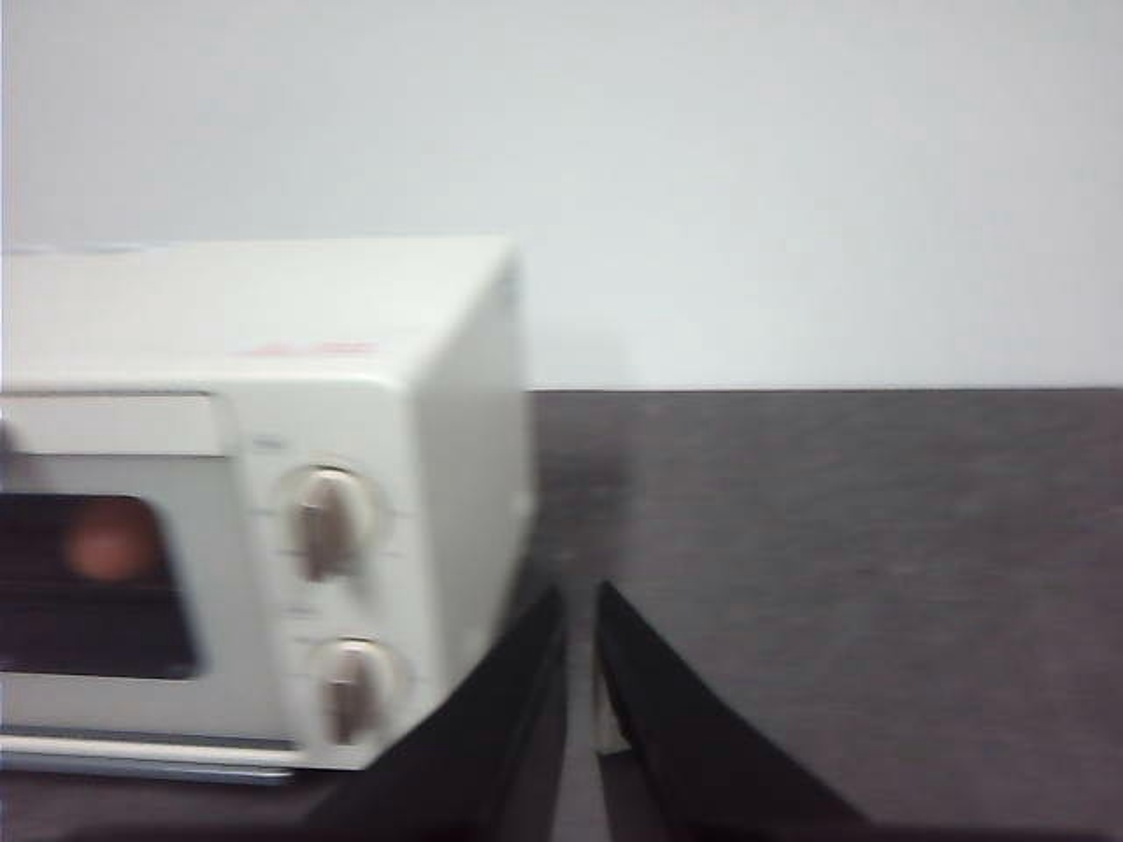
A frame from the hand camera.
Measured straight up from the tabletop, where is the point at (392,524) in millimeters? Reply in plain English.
Its height is 150 millimeters.

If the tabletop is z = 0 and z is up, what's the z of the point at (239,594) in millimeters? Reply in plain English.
It's 114 millimeters up.

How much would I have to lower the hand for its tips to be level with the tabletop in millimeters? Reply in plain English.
The tips are 219 millimeters up.

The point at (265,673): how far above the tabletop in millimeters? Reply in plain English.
It's 75 millimeters up.

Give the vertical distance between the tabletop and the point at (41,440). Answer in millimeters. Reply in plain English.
It's 180 millimeters up.

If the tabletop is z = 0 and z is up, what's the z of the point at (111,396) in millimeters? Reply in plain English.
It's 197 millimeters up.

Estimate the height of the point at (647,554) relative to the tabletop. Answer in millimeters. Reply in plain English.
Its height is 0 millimeters.

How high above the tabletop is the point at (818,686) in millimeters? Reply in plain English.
It's 0 millimeters up.

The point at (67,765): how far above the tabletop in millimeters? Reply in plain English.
It's 15 millimeters up.

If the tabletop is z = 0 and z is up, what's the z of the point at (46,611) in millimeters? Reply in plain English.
Its height is 98 millimeters.

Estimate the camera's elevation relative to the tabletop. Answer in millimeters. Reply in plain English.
The camera is at 298 millimeters.

